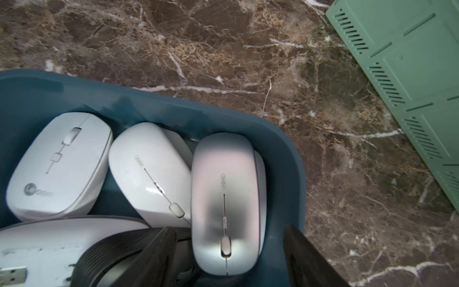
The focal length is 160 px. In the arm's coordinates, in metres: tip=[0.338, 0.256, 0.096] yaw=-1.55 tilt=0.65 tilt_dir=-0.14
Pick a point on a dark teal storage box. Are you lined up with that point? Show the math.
Dark teal storage box: at (39, 95)
Where the gripper would land if lowered vertically: (223, 220)
Offset right in the image ≈ -0.141 m
Offset up in the image ≈ 0.088 m
Image right, in the arm's axes = (cos(yaw), sin(yaw)) = (cos(-1.55), sin(-1.55)) = (0.021, -1.000)
Image up, in the arm's axes = (-sin(yaw), cos(yaw)) = (1.000, 0.021)
Move = offset right × image right + offset up × image up = -0.141 × (0.021, -1.000) + 0.088 × (1.000, 0.021) = (0.085, 0.143) m
Target = tip + move = (0.338, 0.256) + (0.085, 0.143) = (0.423, 0.399) m
Length of the move = √(0.085² + 0.143²) = 0.166 m
Lined up (within 0.02 m)? 0.166 ≥ 0.02, so no
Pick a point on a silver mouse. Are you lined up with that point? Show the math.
Silver mouse: at (227, 228)
Where the gripper would land if lowered vertically: (223, 220)
Offset right in the image ≈ 0.003 m
Offset up in the image ≈ -0.006 m
Image right, in the arm's axes = (cos(yaw), sin(yaw)) = (cos(-1.55), sin(-1.55)) = (0.021, -1.000)
Image up, in the arm's axes = (-sin(yaw), cos(yaw)) = (1.000, 0.021)
Move = offset right × image right + offset up × image up = 0.003 × (0.021, -1.000) + (-0.006) × (1.000, 0.021) = (-0.006, -0.003) m
Target = tip + move = (0.338, 0.256) + (-0.006, -0.003) = (0.332, 0.253) m
Length of the move = √((-0.006)² + (-0.003)²) = 0.007 m
Lined up (within 0.02 m)? 0.007 < 0.02, so yes
